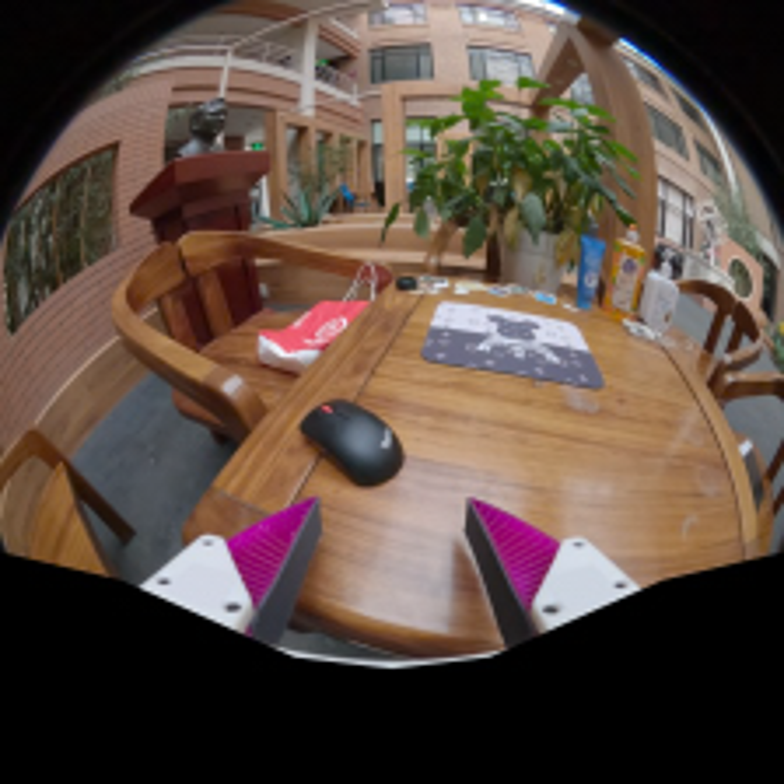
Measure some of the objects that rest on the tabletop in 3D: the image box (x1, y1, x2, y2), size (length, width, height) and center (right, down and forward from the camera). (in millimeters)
1. black computer mouse: [301, 399, 402, 486], [92, 49, 27], [-35, 42, 259] mm

